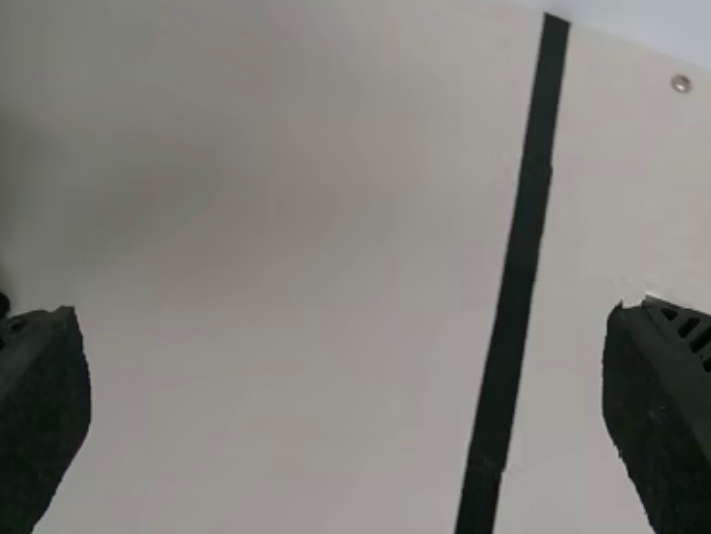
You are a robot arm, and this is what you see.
What's the depth to the surface at 474,509? Use meters. Round it. Roughly 0.35 m
So how far away from us is the surface at 503,160 in this picture? Use meters. Round it. Roughly 0.43 m
Give me the range from the camera to the surface at 10,513. Use meters. Round it. Roughly 0.09 m
What is the distance between the camera and the surface at 521,153? Use meters. Round it. Roughly 0.44 m
